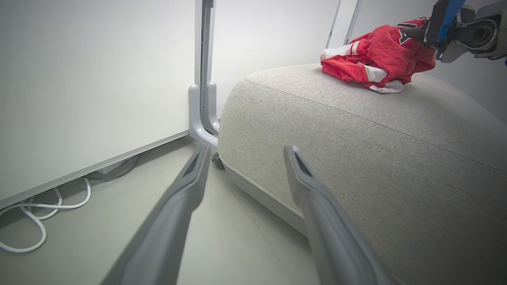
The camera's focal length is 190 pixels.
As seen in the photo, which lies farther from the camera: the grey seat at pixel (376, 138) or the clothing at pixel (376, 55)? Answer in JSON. {"answer": "clothing"}
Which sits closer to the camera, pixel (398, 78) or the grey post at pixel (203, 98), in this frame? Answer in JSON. {"answer": "pixel (398, 78)"}
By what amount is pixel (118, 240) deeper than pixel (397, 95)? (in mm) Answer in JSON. {"answer_mm": 72}
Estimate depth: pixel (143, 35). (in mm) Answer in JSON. {"answer_mm": 452}
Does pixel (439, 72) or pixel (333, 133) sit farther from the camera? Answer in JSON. {"answer": "pixel (439, 72)"}
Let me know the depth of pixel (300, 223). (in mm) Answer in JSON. {"answer_mm": 399}
